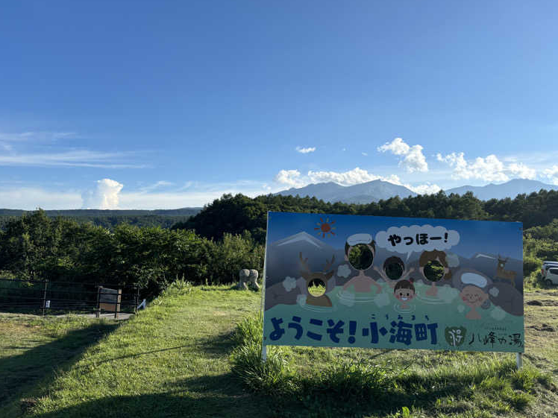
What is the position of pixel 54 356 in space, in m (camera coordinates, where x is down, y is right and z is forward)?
(2.75, -4.18, 6.44)

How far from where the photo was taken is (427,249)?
4.71 meters

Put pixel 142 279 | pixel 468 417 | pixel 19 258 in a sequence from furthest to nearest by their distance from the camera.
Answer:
pixel 19 258 → pixel 142 279 → pixel 468 417

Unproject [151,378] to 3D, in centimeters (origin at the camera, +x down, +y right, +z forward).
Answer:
(214, -161, 439)

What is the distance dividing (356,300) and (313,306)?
551 mm

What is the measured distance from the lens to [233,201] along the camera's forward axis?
142 feet

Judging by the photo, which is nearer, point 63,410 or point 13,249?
point 63,410

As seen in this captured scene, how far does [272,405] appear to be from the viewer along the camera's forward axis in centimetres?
376

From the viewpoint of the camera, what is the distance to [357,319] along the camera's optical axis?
14.6 ft

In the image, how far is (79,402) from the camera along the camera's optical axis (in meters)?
3.77

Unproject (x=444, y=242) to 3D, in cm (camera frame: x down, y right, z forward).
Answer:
(45, 222, 473)

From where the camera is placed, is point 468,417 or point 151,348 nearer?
point 468,417

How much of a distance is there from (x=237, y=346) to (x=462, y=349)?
3.16m

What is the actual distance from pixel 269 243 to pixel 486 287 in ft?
9.73

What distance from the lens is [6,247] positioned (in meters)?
43.7

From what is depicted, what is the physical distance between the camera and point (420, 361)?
525 centimetres

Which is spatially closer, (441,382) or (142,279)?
(441,382)

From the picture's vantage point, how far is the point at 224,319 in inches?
310

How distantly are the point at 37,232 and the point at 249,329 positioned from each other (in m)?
49.7

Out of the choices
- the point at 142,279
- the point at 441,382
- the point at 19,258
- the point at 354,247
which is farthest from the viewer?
the point at 19,258

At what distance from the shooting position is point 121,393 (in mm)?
3972

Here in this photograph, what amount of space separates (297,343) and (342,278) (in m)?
0.98

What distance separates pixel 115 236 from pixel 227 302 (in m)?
9.20
